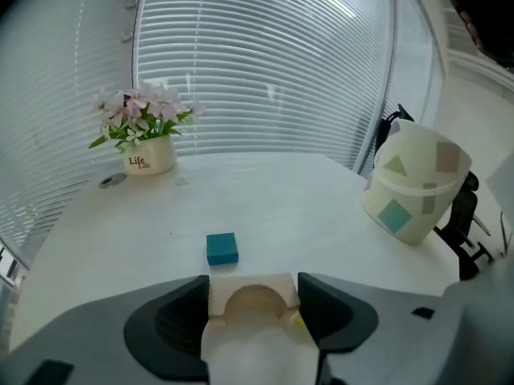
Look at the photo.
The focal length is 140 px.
> Quick one: is the small blue block under 2 inches wide? Yes or no?
yes
> Now determine: the small blue block or the flower pot, which is farther from the camera?
the flower pot
> What is the direct line distance between the flower pot @ (145, 131) and the small blue block @ (222, 249), in inches? Round it. Don't use digits.
ten inches
